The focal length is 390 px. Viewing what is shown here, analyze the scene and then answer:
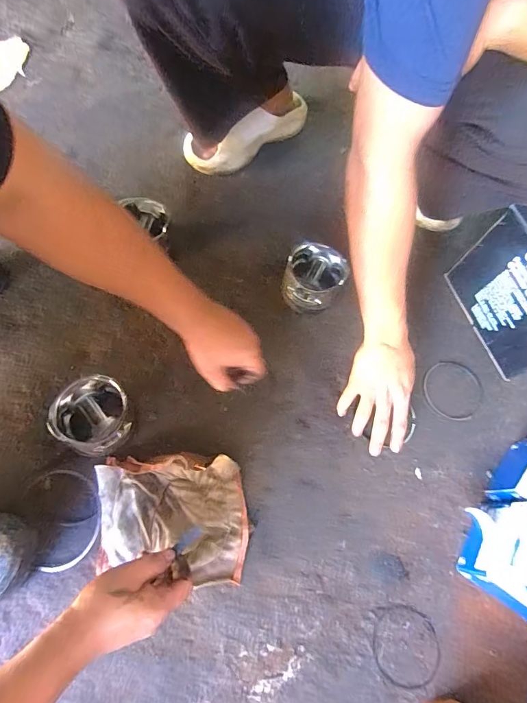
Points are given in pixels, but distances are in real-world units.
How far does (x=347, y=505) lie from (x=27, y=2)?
4.257ft

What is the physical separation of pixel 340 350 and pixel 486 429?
0.261m

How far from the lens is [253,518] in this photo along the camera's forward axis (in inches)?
21.06

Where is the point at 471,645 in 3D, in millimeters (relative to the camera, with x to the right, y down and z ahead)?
(269, 380, 507)

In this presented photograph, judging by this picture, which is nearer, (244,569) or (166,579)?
(166,579)

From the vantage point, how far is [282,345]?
0.636 meters

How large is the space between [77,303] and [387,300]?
1.589ft

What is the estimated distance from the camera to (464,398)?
636 millimetres

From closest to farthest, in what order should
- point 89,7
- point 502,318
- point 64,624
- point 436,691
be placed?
1. point 64,624
2. point 436,691
3. point 502,318
4. point 89,7

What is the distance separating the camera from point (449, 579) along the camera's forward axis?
20.89 inches

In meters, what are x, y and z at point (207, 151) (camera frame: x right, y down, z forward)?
(-0.108, -0.381, 0.745)

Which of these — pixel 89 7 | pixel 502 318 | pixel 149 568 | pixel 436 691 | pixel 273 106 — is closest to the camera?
pixel 149 568

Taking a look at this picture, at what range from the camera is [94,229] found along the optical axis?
13.76 inches

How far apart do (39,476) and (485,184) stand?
0.757 metres

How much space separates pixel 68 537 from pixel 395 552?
438 millimetres

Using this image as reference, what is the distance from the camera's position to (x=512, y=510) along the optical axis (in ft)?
1.639

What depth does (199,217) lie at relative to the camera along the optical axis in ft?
2.409

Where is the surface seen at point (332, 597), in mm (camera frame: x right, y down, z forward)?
(90, 324, 514)

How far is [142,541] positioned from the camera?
1.620 feet

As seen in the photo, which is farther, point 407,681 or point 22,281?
point 22,281

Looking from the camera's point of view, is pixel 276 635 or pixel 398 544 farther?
pixel 398 544

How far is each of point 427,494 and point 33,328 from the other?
65.2 centimetres

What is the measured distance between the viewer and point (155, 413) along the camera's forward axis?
577mm
